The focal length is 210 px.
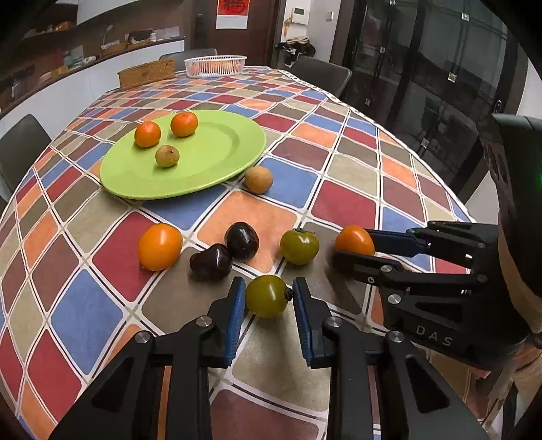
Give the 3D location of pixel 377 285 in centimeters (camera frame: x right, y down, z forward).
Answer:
(6.5, 3.3, 10.9)

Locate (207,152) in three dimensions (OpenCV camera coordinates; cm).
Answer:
(-7.4, -9.4, 23.2)

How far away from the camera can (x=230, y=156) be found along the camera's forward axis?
222 millimetres

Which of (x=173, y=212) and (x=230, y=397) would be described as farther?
(x=173, y=212)

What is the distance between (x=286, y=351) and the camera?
4.48 inches

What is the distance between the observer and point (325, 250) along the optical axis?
0.17 meters

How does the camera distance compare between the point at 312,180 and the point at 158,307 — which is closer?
the point at 158,307

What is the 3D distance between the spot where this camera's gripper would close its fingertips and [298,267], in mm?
32

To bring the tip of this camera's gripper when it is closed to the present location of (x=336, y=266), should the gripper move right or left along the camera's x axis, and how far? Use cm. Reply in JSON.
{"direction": "right", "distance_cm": 5.4}

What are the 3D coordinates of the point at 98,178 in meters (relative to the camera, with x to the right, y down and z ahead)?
(-0.221, -0.068, 0.198)

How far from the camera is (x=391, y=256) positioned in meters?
0.17

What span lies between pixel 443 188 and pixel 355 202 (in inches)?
9.34

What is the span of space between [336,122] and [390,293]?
0.38 metres

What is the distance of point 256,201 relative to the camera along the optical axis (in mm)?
191

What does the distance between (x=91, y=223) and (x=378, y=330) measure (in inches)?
10.73

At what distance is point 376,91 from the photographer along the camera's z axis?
117.5cm

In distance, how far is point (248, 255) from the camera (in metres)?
0.14

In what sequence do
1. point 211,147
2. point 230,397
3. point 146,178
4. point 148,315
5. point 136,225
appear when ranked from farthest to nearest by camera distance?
point 211,147, point 146,178, point 136,225, point 148,315, point 230,397

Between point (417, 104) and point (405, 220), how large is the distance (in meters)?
1.26

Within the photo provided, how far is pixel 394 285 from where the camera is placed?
0.311ft

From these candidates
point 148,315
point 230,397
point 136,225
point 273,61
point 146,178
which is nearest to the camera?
point 230,397

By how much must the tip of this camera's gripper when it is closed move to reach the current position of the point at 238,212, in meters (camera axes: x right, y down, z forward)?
(-0.026, -0.051, 0.051)

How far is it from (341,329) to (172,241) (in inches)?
4.58

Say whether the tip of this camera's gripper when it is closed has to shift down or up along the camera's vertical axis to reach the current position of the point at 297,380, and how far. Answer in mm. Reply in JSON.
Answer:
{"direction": "down", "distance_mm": 57}

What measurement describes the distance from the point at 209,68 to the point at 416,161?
72.8 cm

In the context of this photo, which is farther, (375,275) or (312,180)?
(312,180)

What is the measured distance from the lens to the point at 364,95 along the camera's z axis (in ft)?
4.30
